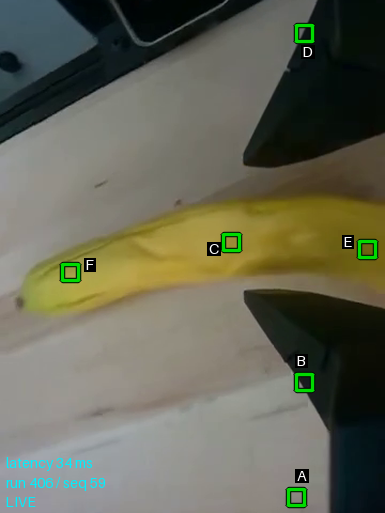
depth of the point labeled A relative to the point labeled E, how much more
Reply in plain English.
2.4 cm farther.
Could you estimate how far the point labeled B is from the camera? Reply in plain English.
Depth: 6.6 cm.
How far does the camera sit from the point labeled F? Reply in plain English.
It's roughly 11.8 cm from the lens.
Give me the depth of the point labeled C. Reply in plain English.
That's 9.9 cm.
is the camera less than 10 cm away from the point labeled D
Yep.
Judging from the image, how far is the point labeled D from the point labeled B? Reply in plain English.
Around 6.8 cm, point to point.
